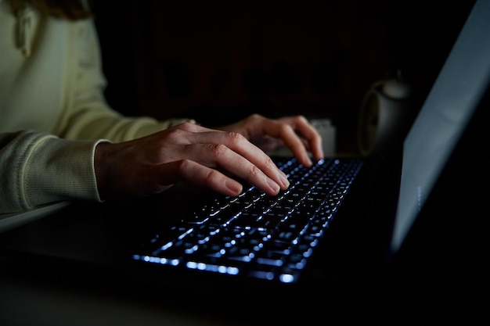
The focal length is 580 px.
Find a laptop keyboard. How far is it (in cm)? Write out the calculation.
Position in the image: (260, 226)
Opposite edges: (135, 259), (362, 163)
Apparent span = √((362 - 135)² + (259 - 163)²) = 246 px
Actual span ≈ 20.5 cm
Distance from the camera = focal length · actual span / apparent span = 580 · 20.5 / 246 = 48.3 cm
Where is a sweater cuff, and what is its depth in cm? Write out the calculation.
Position in the image: (59, 171)
Opposite edges: (23, 180), (93, 163)
Apparent span = √((93 - 23)² + (180 - 163)²) = 72 px
Actual span ≈ 7.3 cm
Distance from the camera = focal length · actual span / apparent span = 580 · 7.3 / 72 = 58.8 cm
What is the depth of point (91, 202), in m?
0.62
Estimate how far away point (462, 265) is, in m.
0.44
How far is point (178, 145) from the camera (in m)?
0.61
